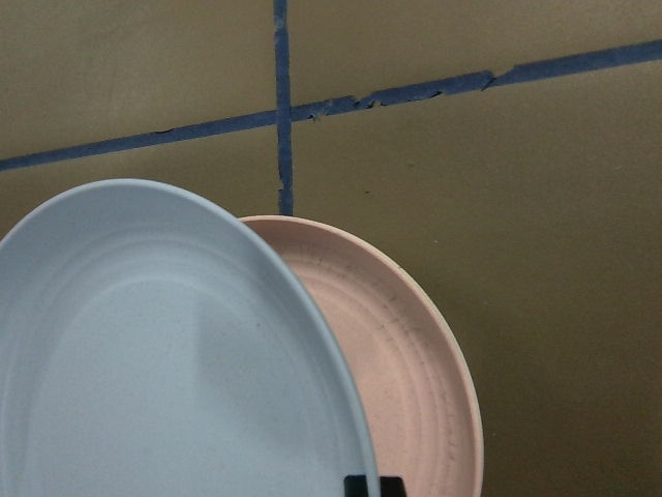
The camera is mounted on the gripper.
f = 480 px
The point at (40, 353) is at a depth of 22 cm.
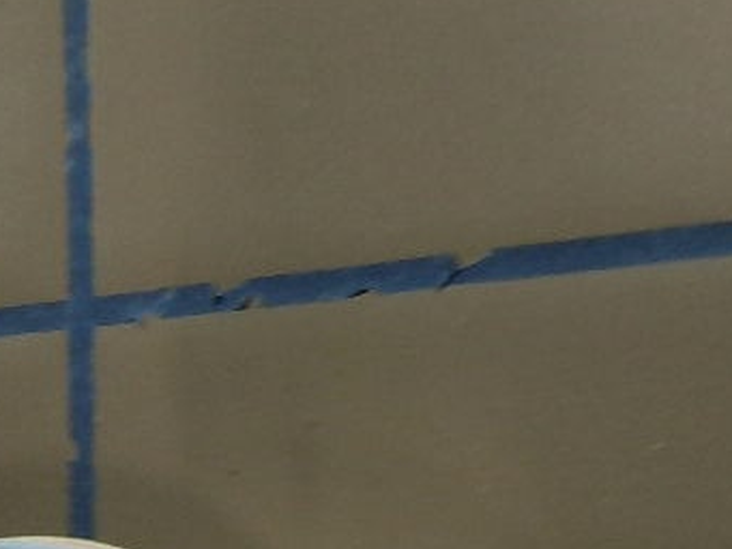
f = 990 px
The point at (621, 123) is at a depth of 30 cm.
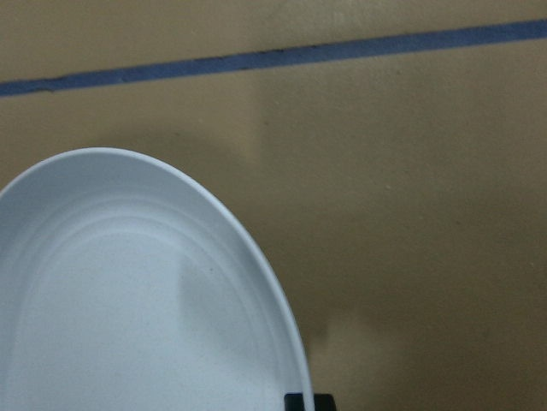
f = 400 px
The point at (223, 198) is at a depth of 23 cm.
